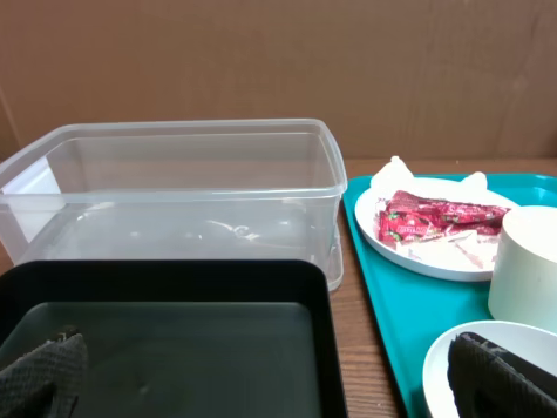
How far is the black tray located at x=151, y=341 from my fingertips (centimeters)?
Approx. 23.7 cm.
Compute the distance along the gripper's forward axis from the finger tips to the wrapper located at x=440, y=217. Use centimeters.
Approx. 27.6 cm.
what sideways move puts the gripper in line with the wrapper located at x=440, y=217 (centimeters)?
17.4 cm right.
